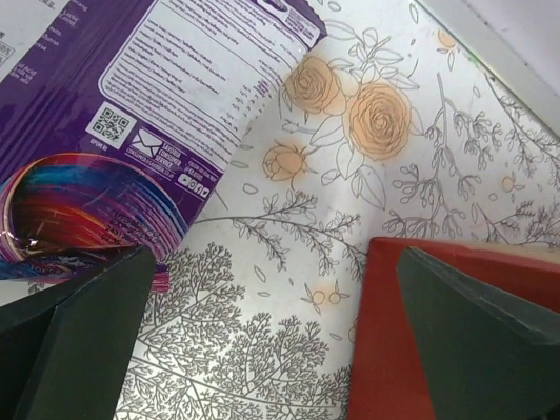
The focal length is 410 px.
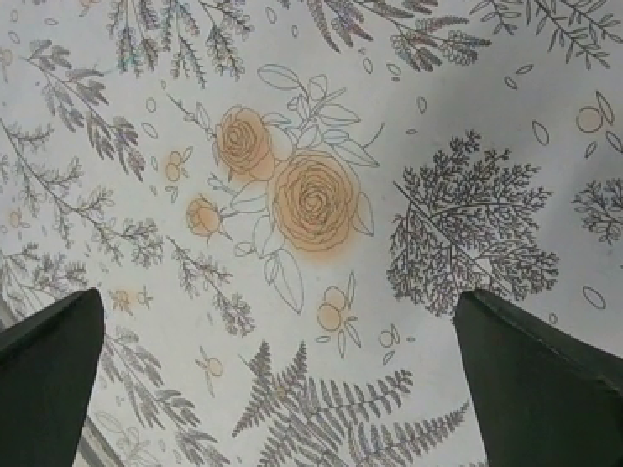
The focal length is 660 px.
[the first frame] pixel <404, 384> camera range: 16.9 cm
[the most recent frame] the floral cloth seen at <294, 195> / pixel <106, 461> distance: 18.8 cm
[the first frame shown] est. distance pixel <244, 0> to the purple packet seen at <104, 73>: 5.9 cm
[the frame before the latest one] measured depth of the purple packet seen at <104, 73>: 13.5 cm
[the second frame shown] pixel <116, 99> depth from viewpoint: 30.4 cm
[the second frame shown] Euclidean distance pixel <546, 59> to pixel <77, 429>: 16.3 cm
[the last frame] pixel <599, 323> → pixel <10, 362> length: 16.5 cm
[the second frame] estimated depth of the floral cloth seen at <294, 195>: 25.4 cm
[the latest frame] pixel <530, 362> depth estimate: 10.7 cm
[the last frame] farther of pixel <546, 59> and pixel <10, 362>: pixel <546, 59>
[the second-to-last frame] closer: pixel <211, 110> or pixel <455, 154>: pixel <211, 110>
